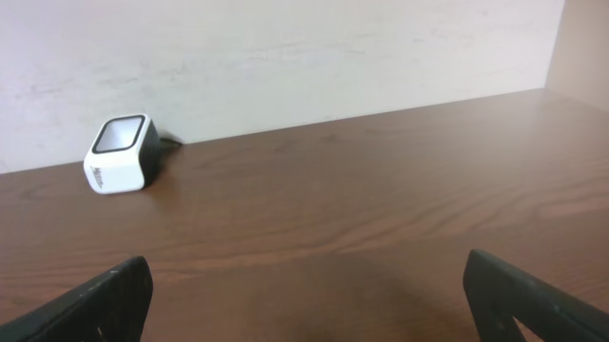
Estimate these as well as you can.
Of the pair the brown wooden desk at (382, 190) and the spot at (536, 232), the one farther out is the brown wooden desk at (382, 190).
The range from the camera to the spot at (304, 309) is 27cm.
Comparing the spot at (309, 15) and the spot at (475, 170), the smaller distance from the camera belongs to the spot at (475, 170).
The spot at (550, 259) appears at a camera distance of 27cm.
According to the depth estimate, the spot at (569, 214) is 31cm from the camera.
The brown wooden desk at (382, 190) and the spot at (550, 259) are 18cm apart.
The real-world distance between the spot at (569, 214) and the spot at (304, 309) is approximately 29cm.
